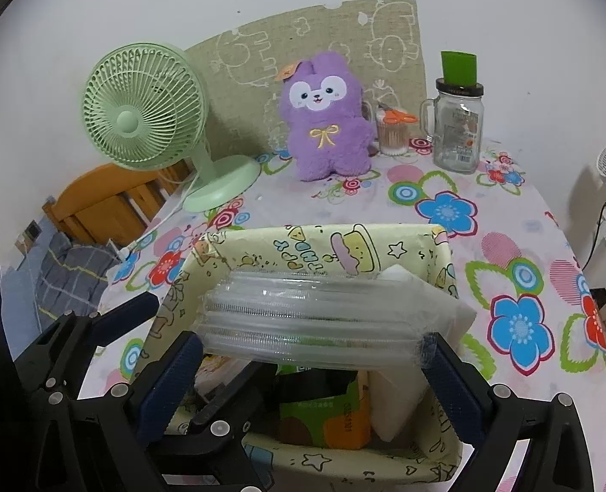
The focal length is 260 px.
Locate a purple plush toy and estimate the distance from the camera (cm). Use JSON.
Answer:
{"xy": [327, 117], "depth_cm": 35.8}

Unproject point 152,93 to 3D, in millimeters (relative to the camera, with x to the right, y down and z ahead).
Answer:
(-196, -201, 259)

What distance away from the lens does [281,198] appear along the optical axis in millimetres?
407

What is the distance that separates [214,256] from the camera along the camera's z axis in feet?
0.718

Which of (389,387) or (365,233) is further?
(365,233)

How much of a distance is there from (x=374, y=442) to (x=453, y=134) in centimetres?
38.2

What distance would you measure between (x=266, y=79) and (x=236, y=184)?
0.218 metres

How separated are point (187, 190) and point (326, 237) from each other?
14.40 inches

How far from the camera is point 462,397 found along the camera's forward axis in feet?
0.203

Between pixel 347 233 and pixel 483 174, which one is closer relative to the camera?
pixel 347 233

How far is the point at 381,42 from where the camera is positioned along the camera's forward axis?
1.105ft

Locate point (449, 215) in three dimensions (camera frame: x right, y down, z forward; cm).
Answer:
(18.4, -4.0, 29.3)

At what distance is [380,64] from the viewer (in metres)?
0.370

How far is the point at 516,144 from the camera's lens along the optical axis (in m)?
0.386

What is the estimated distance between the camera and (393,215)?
319 millimetres

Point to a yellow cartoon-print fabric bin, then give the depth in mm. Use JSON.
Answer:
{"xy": [325, 241], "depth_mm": 189}

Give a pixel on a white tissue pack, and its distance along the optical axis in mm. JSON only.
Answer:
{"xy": [419, 309], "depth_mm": 105}

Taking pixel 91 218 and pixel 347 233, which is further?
pixel 91 218

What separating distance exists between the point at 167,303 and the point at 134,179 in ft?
2.031

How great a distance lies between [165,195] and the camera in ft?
2.302
